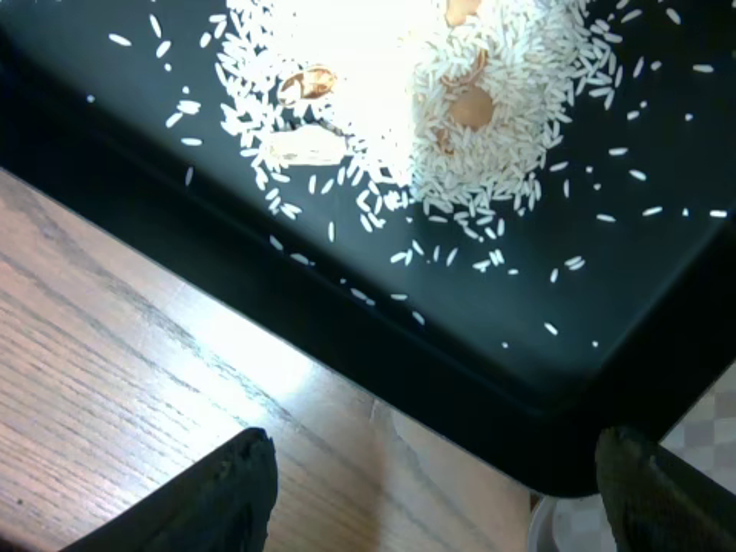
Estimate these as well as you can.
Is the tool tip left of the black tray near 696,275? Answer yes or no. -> yes
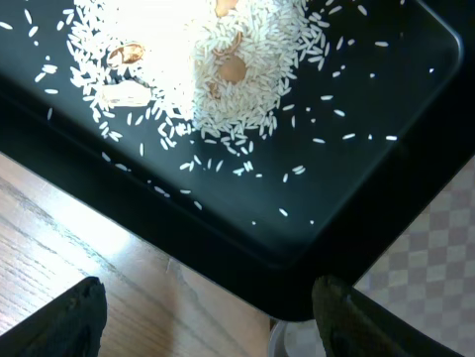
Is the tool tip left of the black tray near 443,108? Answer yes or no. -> yes
